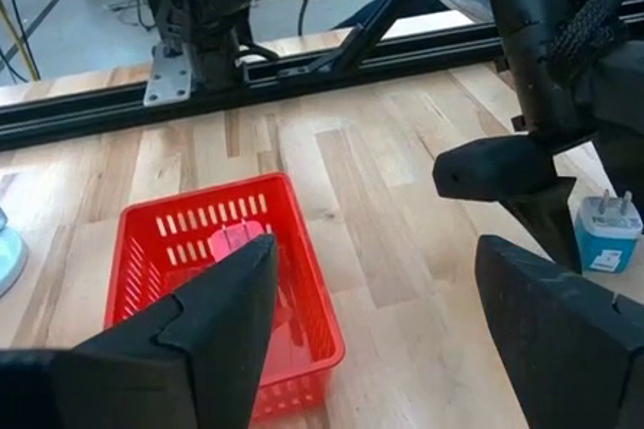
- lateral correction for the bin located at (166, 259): left
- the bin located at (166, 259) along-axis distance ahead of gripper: 18.7 centimeters
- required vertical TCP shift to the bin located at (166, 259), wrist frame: down: 11.1 centimeters
